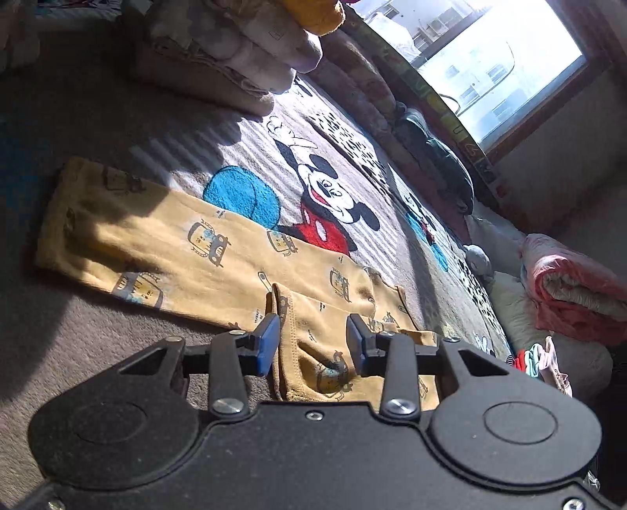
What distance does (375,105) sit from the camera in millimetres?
1156

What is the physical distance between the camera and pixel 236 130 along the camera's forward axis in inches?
12.64

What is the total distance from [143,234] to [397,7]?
185.2cm

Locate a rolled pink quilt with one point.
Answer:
[568, 286]

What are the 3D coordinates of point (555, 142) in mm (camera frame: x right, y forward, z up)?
(1564, 1315, 713)

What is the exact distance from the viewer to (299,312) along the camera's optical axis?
0.203 m

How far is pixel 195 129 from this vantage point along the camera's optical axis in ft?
0.847

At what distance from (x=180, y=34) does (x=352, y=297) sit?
332 millimetres

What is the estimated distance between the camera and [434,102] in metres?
1.390

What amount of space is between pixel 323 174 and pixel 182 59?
10.32 inches

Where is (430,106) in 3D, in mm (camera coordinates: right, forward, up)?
(649, 1401, 821)

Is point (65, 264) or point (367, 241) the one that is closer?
point (65, 264)

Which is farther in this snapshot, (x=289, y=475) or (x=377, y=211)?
(x=377, y=211)

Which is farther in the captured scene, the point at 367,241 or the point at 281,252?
the point at 367,241

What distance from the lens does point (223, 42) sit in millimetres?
251

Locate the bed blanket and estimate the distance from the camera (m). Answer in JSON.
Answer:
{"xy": [118, 314], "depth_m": 0.118}

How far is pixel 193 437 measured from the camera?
0.157 feet

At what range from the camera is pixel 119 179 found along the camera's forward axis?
15.4 centimetres

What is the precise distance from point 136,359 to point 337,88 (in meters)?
1.243
